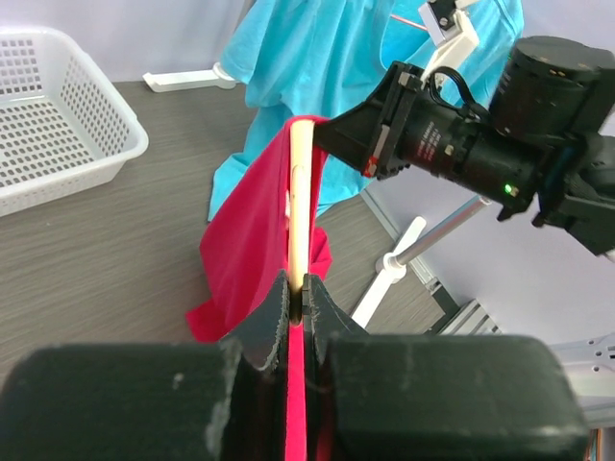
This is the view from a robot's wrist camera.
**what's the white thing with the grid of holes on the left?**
a plastic basket

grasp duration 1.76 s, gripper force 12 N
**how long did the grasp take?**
1.76 s

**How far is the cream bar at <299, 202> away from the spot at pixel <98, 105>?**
about 0.571 meters

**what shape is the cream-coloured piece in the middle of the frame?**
long, thin and straight

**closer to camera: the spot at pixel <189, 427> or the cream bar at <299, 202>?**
the spot at pixel <189, 427>

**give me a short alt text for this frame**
Wrist view of a black robot arm and gripper with red and turquoise fabric above a grey floor.

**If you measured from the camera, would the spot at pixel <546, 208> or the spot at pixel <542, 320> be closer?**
the spot at pixel <546, 208>

